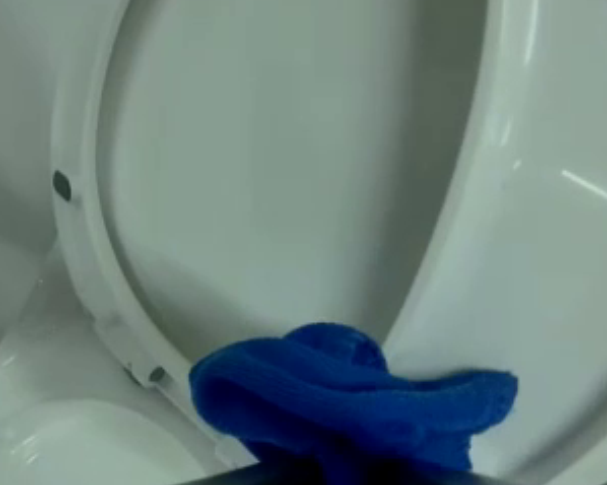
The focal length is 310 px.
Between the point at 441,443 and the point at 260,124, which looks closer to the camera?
the point at 441,443

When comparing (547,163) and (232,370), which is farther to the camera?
(232,370)

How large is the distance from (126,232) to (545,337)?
0.892 ft

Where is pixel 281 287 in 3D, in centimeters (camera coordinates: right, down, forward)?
(-1.2, 2.3, 15.8)

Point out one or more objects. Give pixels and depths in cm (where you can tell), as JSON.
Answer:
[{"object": "seat ring", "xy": [587, 175]}, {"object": "cloth", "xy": [350, 394], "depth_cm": 8.6}]

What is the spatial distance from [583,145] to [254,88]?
13.3 centimetres

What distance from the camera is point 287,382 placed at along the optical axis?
90 millimetres

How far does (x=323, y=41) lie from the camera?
118 mm

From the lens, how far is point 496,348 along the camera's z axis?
3.25 inches

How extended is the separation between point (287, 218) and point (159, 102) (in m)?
0.116

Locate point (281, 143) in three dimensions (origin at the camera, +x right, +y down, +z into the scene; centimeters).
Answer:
(-1.0, -4.5, 14.2)

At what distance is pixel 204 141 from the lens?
0.557ft

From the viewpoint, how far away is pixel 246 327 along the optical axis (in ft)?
0.587

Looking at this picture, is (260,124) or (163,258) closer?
(260,124)

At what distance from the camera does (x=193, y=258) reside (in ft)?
0.651

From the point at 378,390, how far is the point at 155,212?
0.189 meters

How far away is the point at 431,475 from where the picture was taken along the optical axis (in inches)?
2.65

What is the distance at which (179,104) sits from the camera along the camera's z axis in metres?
0.174
